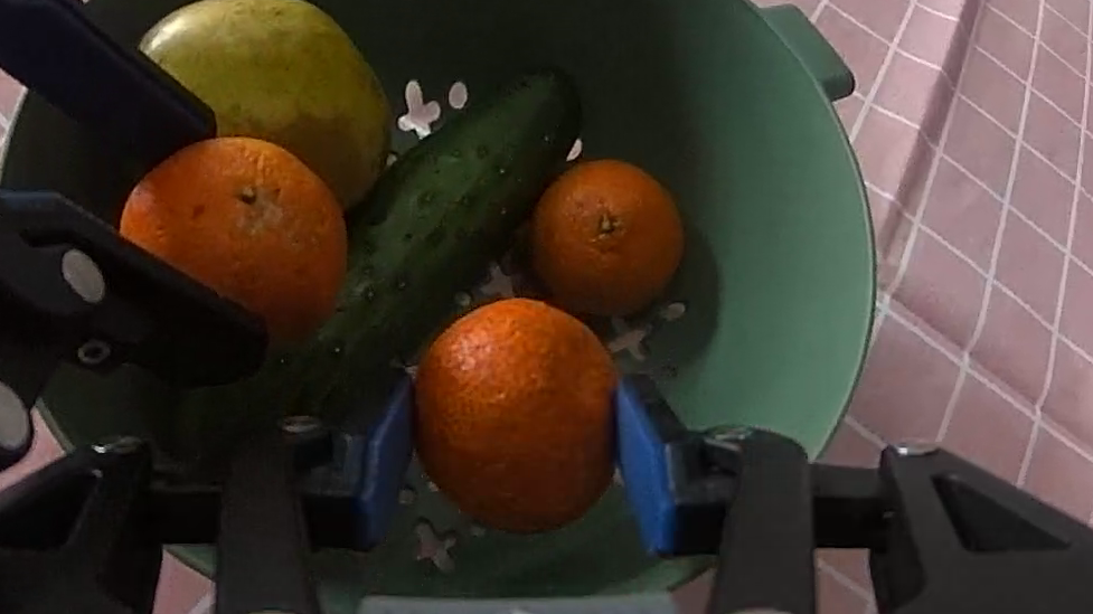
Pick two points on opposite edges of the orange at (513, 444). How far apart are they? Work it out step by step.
True size: about 4.2 cm
Edge pixels: (510, 530), (519, 298)
Apparent size = sqrt((519 - 510)^2 + (530 - 298)^2) = 232 px
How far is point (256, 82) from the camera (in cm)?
17.3
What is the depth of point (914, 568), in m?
0.07
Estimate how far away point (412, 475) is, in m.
0.21
